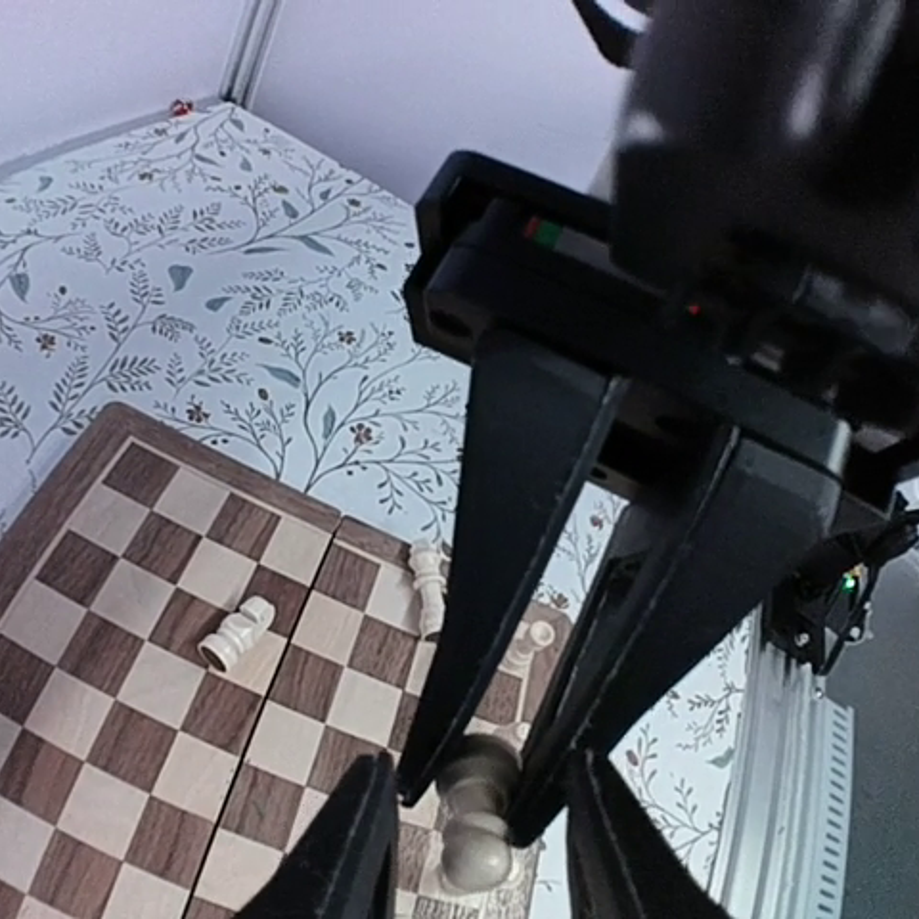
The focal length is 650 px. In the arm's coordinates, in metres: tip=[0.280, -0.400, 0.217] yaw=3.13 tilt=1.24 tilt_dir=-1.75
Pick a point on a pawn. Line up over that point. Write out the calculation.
Pawn: pixel (475, 843)
Where the gripper would land: (474, 784)
Error right in the picture ≈ -0.001 m
Error up in the picture ≈ -0.010 m
Picture right, in the arm's axes = (cos(yaw), sin(yaw)) = (cos(3.13), sin(3.13)) = (-1.000, 0.012)
Picture up, in the arm's axes = (-sin(yaw), cos(yaw)) = (-0.012, -1.000)
Move = error right × picture right + error up × picture up = -0.001 × (-1.000, 0.012) + (-0.010) × (-0.012, -1.000) = (0.001, 0.010) m
Target = tip + move = (0.280, -0.400) + (0.001, 0.010) = (0.281, -0.390) m
Length of the move = √(0.001² + 0.010²) = 0.010 m
Lined up before moving (within 0.02 m)? 0.010 < 0.02, so yes
